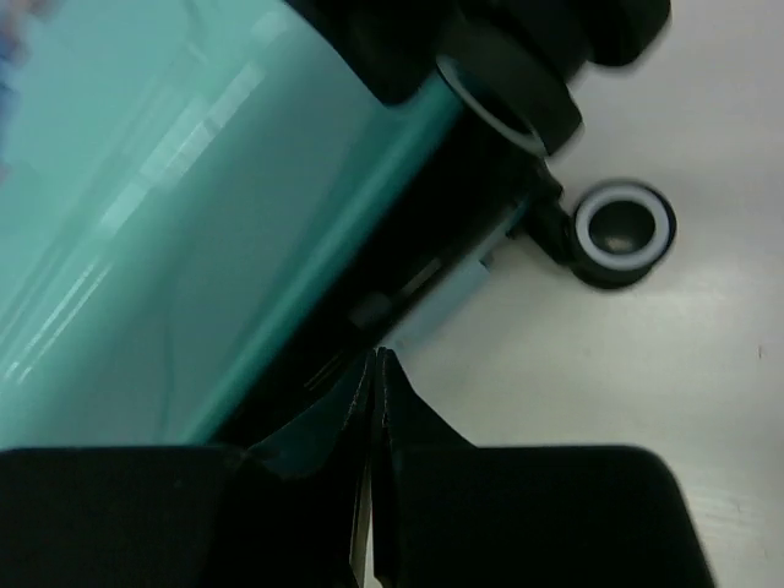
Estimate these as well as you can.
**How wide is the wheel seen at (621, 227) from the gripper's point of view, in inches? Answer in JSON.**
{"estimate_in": 2.3}

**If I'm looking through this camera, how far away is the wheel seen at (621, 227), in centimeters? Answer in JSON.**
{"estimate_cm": 28.8}

